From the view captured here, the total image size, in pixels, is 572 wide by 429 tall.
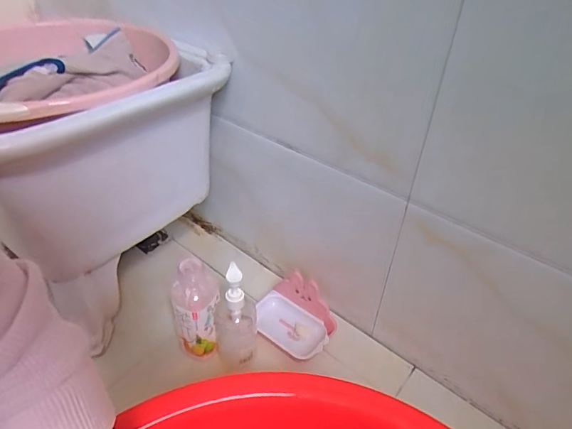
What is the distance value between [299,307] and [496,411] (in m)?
0.336

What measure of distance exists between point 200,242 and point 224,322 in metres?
0.309

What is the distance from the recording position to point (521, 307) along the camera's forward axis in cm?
50.2

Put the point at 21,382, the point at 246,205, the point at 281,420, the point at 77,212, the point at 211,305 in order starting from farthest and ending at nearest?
the point at 246,205
the point at 211,305
the point at 77,212
the point at 281,420
the point at 21,382

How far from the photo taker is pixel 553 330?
49.0 cm

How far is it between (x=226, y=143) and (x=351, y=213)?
0.274m

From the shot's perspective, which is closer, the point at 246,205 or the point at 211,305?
the point at 211,305

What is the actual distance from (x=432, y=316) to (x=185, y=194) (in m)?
0.423

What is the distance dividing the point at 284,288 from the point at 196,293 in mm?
206

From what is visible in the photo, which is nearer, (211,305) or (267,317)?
(211,305)

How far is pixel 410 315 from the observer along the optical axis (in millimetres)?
632

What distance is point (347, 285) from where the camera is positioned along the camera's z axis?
0.696 metres

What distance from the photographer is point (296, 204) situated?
70.2cm

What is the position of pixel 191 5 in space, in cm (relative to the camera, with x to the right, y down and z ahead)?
(-15.0, -33.1, 63.3)

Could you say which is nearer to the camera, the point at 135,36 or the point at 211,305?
the point at 211,305

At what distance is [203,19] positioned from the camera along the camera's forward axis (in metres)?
0.640

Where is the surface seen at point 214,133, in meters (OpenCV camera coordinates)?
(-0.133, -0.151, 0.747)

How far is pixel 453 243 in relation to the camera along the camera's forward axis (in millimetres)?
511

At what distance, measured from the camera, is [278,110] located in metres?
0.605

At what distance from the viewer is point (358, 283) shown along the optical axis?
26.73 inches

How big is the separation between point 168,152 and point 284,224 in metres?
0.272

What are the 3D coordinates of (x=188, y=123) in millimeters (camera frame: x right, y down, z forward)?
(-136, -127, 560)

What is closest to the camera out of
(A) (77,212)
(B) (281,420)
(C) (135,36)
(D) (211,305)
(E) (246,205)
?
(B) (281,420)
